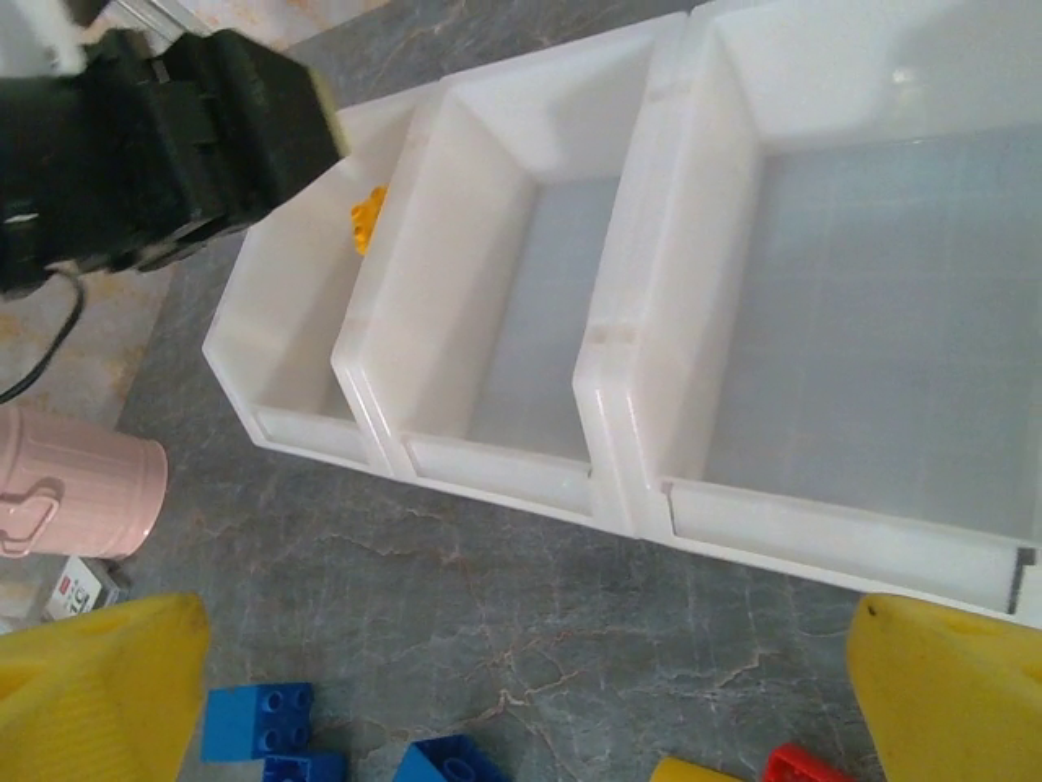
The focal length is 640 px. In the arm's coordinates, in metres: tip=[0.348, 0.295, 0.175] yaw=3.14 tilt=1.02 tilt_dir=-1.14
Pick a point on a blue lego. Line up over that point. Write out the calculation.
Blue lego: at (258, 720)
Spot straight below the gripper: (791, 653)
Gap right in the image: about -0.233 m
Gap up in the image: about -0.026 m
Image right, in the arm's axes = (cos(yaw), sin(yaw)) = (cos(3.14), sin(3.14)) = (-1.000, 0.002)
Image up, in the arm's axes = (-sin(yaw), cos(yaw)) = (-0.002, -1.000)
Move = gap right * image right + gap up * image up = -0.233 * (-1.000, 0.002) + (-0.026) * (-0.002, -1.000) = (0.233, 0.026) m
Target = tip + move = (0.348, 0.295) + (0.233, 0.026) = (0.581, 0.321) m
Length of the move = sqrt(0.233^2 + 0.026^2) = 0.234 m
Lined up to begin with (within 0.02 m)? 0.234 >= 0.02, so no
